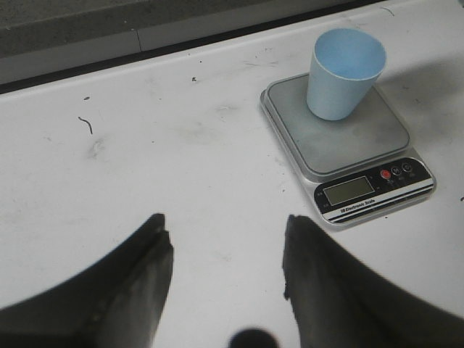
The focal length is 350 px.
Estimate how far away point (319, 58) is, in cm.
39.1
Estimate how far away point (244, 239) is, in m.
0.39
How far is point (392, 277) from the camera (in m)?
0.37
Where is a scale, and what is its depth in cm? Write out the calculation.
Pixel: (359, 170)
Opposite edges: (294, 169), (396, 116)
Span in pixels = √((396 − 294)² + (169 − 116)²) = 115 px
Physical span ≈ 14.3 cm
Depth = focal length × physical span ÷ span in pixels = 350 × 14.3 ÷ 115 = 43.5 cm
